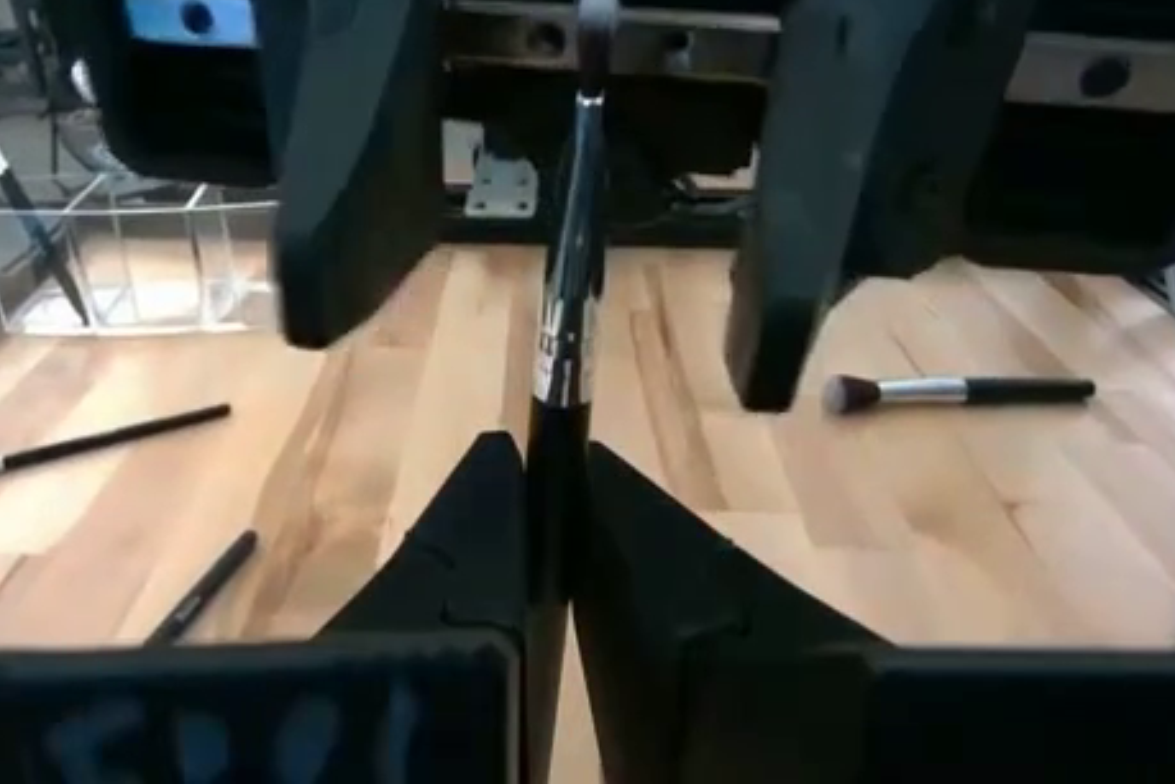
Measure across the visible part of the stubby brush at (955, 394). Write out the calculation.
Real size ≈ 13.9 cm
Opposite edges: (825, 394), (1091, 394)
Size in the image = 1091 - 825 = 266 px
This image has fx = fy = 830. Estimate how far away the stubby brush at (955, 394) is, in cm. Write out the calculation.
Distance from the camera = focal length * real size / size in the image = 830 * 13.9 / 266 = 43.4 cm
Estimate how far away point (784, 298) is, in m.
0.07
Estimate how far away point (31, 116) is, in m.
3.76
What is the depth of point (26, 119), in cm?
373.0
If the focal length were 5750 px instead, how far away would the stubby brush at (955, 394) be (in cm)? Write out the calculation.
Distance from the camera = focal length * real size / size in the image = 5750 * 13.9 / 266 = 300.5 cm
